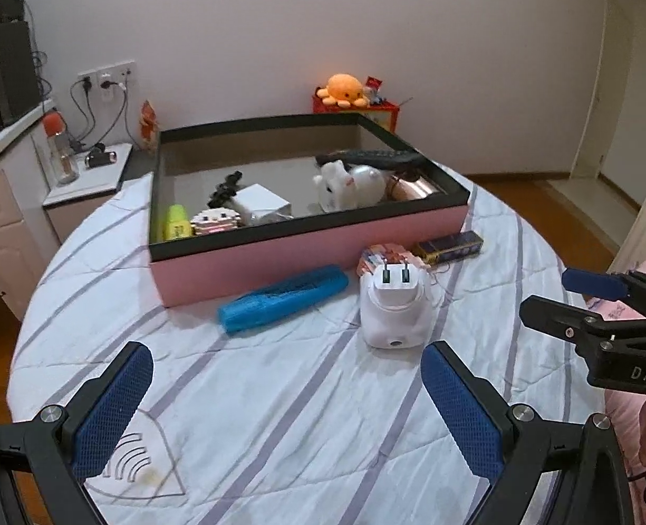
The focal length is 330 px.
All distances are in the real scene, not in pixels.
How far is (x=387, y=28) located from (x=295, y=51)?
458 millimetres

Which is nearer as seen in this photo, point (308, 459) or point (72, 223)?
point (308, 459)

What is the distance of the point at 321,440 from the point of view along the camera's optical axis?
0.165 meters

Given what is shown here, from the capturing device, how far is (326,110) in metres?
1.193

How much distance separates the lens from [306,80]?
1.235 m

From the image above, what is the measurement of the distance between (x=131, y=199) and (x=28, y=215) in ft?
2.495

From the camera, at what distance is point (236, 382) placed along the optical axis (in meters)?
0.187

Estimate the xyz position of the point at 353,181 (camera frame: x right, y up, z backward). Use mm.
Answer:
(29, 75, -295)

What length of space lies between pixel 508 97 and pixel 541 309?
84.46 inches

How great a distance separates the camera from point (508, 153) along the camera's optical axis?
1979 millimetres

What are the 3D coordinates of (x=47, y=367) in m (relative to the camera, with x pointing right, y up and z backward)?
(-0.194, -0.080, -0.162)

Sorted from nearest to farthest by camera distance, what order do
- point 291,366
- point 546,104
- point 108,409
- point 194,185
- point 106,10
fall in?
1. point 108,409
2. point 291,366
3. point 194,185
4. point 106,10
5. point 546,104

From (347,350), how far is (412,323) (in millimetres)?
47

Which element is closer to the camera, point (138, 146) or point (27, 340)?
point (27, 340)

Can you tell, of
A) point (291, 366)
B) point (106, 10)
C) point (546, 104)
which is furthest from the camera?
point (546, 104)

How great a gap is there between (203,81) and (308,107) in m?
0.474

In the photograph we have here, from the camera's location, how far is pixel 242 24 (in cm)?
97.8

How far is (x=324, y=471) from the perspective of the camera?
0.151 meters

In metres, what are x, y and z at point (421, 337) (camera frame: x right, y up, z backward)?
(0.067, -0.050, -0.209)

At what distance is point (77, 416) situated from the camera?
5.8 cm

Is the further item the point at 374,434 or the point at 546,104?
the point at 546,104

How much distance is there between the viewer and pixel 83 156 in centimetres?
98.2

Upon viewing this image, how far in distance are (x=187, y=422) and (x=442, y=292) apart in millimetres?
215
